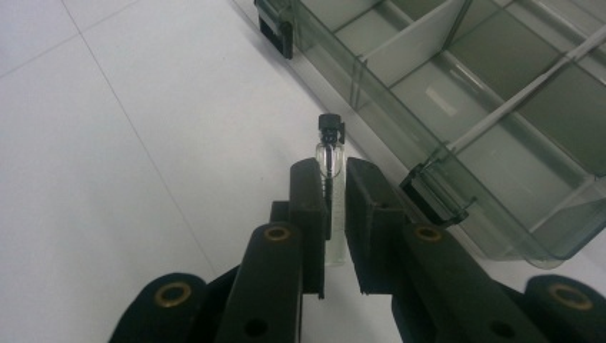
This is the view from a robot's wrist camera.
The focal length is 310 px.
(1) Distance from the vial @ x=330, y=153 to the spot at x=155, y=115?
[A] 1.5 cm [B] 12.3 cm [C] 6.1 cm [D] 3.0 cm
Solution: [B]
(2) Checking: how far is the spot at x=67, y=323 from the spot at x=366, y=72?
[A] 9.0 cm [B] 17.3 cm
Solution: [B]
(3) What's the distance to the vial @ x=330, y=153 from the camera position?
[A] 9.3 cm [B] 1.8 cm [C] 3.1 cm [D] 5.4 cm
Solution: [A]
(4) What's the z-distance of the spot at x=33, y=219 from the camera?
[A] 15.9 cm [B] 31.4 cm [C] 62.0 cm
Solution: [A]
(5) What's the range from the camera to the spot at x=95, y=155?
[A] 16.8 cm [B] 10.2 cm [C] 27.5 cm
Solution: [A]
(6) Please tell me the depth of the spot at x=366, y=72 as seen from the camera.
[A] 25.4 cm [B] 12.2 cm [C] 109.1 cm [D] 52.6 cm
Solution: [B]
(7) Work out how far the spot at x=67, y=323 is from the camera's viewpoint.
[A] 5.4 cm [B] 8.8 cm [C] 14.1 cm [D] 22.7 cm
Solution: [C]
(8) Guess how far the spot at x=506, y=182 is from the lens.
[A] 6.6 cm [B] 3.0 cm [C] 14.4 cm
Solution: [C]
